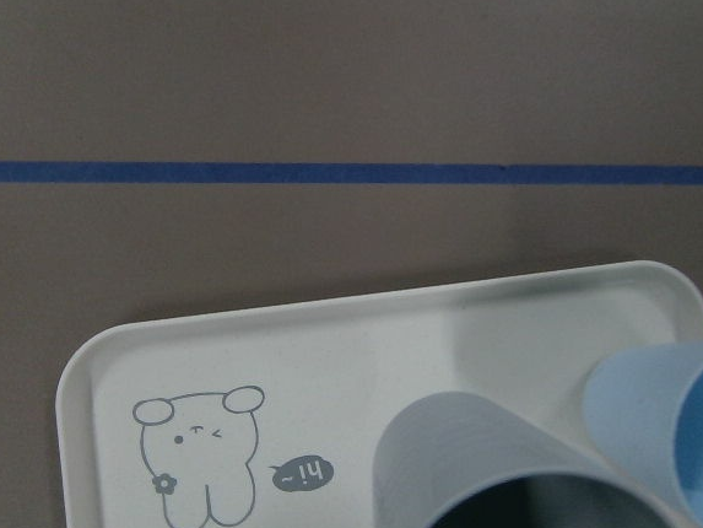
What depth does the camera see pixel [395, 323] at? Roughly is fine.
Its depth is about 11 inches.
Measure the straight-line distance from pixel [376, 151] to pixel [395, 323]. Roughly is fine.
It comes to 3 inches.
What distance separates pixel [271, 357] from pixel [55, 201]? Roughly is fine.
It comes to 5 inches.
